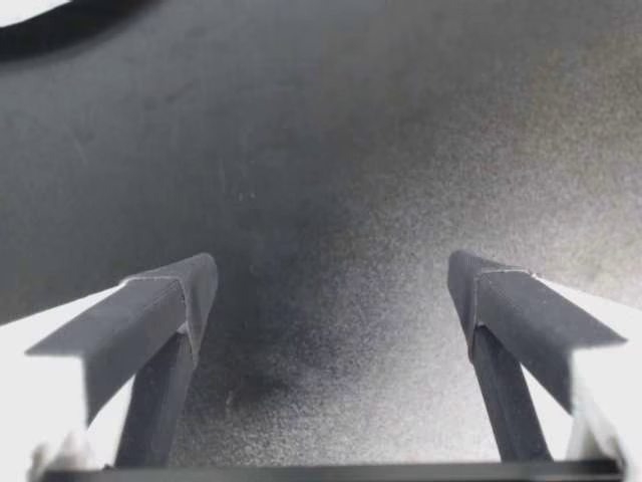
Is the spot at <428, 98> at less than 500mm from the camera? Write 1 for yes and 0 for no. 1
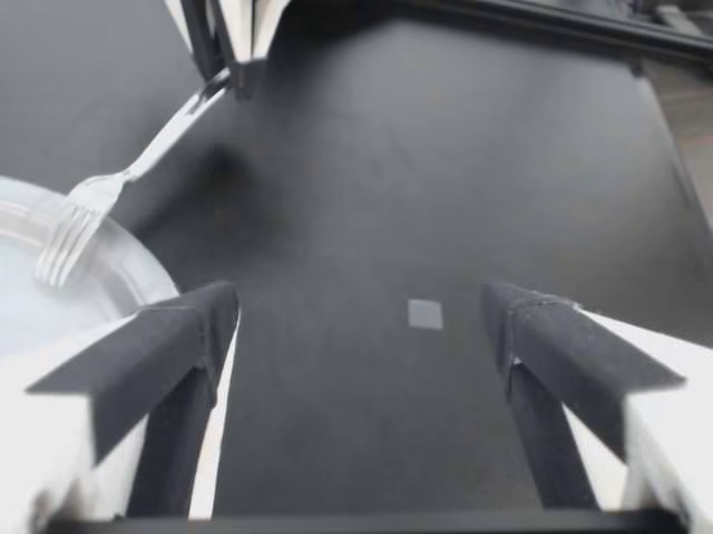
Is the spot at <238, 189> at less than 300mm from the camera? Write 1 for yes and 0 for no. 0
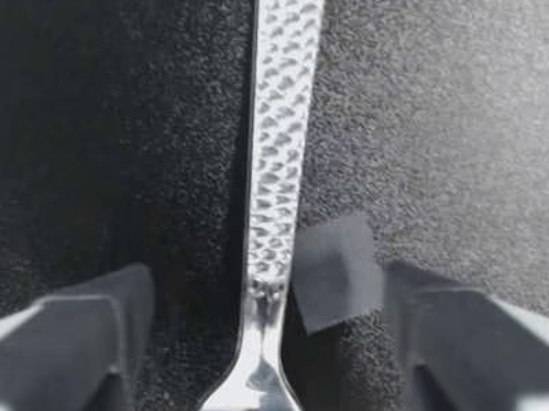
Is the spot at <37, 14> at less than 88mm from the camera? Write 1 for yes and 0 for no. 0
